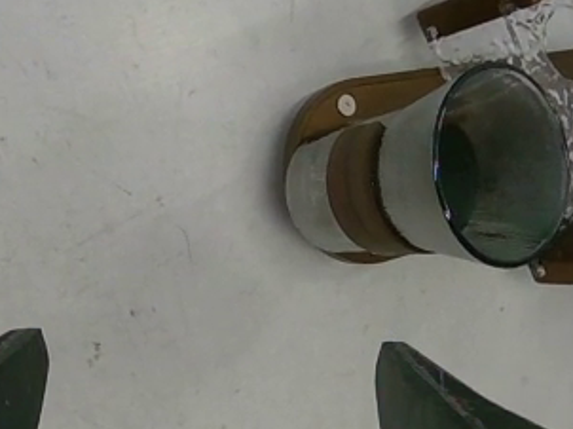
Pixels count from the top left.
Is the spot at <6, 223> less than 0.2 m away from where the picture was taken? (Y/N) N
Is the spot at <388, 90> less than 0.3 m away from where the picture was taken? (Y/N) N
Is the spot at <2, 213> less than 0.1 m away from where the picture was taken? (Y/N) N
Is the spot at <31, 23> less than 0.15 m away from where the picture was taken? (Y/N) N
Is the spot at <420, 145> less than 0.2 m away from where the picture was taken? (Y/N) N
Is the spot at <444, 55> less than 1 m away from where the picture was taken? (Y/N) Y
